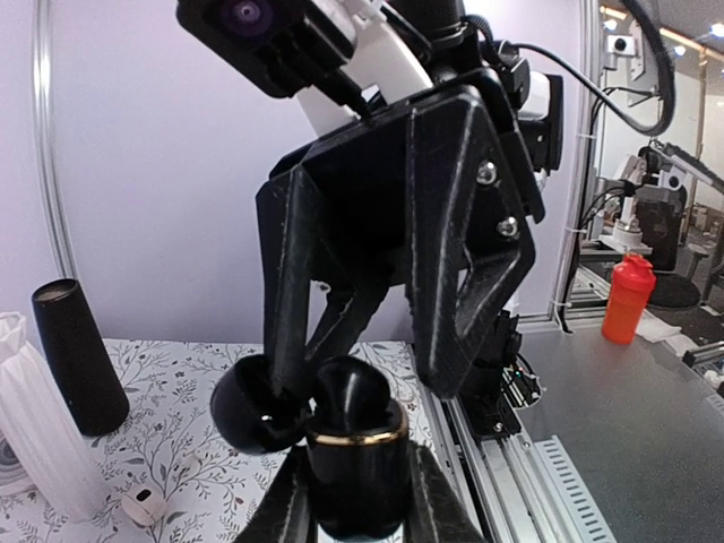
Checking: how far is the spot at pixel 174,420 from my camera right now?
0.479 m
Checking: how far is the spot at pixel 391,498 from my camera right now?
0.069 m
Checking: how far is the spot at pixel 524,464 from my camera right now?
0.405 m
